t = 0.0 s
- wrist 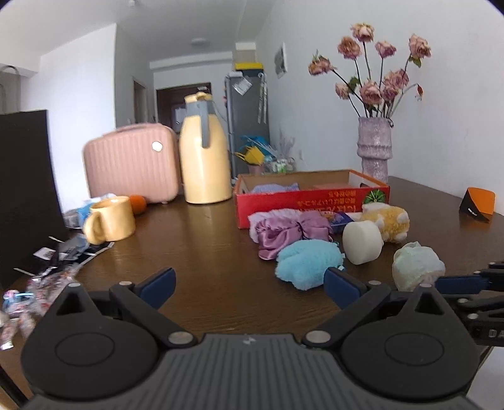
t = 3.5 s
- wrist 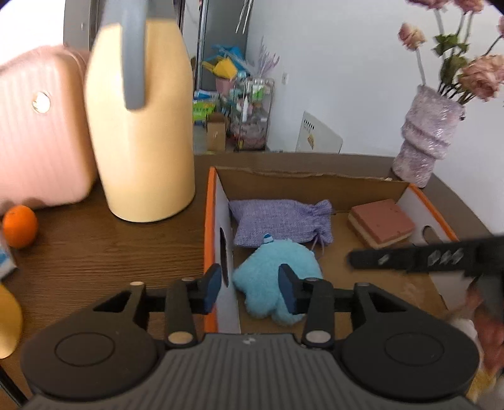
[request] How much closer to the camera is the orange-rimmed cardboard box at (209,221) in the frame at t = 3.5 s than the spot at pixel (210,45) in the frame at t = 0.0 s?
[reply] 3241 mm
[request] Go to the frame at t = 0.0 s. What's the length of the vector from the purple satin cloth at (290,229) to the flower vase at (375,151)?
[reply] 578 mm
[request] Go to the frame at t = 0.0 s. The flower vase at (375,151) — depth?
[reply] 720 mm
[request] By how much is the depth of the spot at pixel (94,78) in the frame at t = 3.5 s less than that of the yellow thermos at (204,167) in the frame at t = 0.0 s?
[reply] 448 mm
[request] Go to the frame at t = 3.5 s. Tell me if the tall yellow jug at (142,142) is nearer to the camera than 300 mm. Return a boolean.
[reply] True
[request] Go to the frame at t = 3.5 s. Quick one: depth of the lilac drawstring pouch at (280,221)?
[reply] 271 mm
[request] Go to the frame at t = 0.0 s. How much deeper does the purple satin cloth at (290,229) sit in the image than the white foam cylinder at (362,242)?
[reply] 57 mm
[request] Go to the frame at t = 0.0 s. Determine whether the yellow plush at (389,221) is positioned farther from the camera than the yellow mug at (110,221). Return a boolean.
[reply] False
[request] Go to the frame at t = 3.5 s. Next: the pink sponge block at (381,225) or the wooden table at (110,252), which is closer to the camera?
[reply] The wooden table
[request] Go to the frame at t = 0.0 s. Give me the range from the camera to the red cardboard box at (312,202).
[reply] 447 mm
